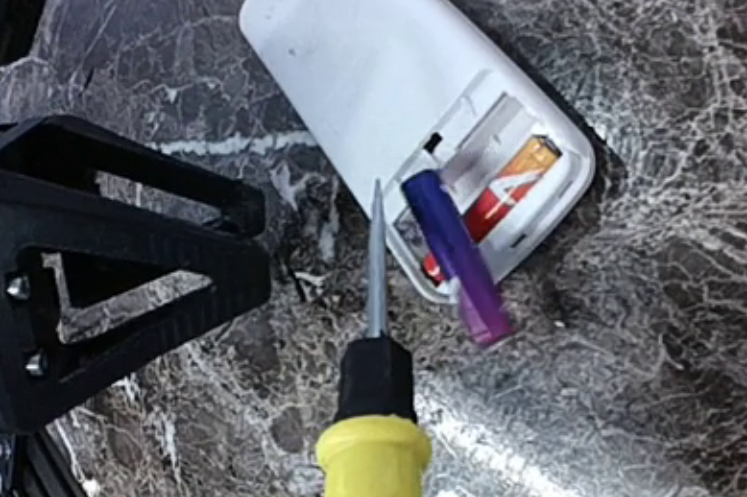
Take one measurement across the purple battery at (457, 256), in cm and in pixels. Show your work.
True size ≈ 4.1 cm
Endpoints: (417, 173), (498, 341)
Apparent size = √((498 − 417)² + (341 − 173)²) = 187 px
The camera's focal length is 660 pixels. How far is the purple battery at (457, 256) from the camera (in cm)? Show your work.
Distance = focal length × true size ÷ apparent size = 660 × 4.1 ÷ 187 = 14.5 cm
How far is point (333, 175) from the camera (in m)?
0.203
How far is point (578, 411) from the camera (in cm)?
14.6
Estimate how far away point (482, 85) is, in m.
0.146
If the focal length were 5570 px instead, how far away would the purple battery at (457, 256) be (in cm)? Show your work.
Distance = focal length × true size ÷ apparent size = 5570 × 4.1 ÷ 187 = 122.1 cm
